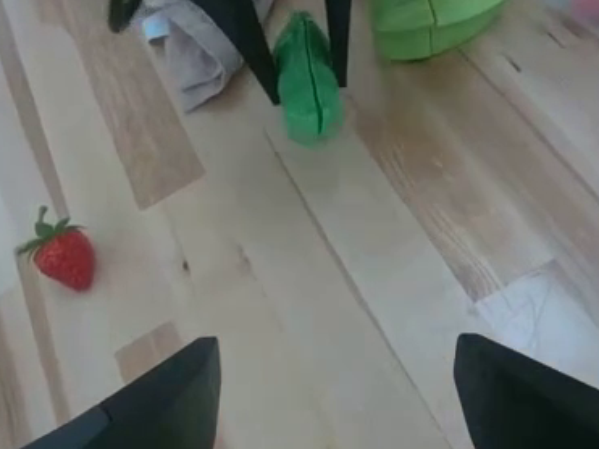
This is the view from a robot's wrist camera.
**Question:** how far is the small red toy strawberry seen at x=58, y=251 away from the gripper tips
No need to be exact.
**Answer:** 9 in

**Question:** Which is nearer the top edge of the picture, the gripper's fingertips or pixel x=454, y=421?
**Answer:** the gripper's fingertips

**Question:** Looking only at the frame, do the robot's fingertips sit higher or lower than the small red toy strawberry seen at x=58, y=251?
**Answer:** lower

